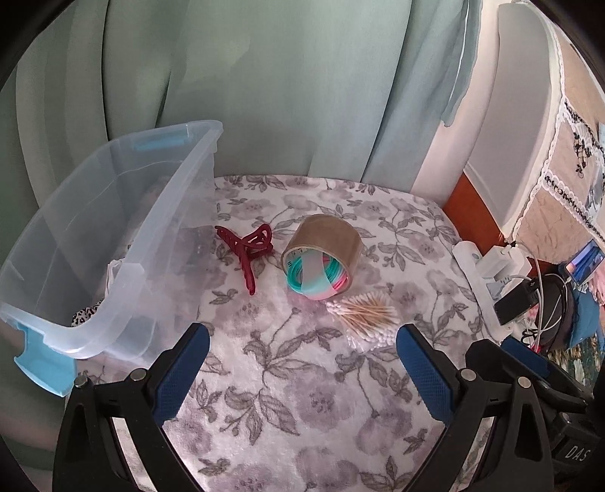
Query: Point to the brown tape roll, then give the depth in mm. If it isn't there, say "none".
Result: x=325, y=237, 242 mm
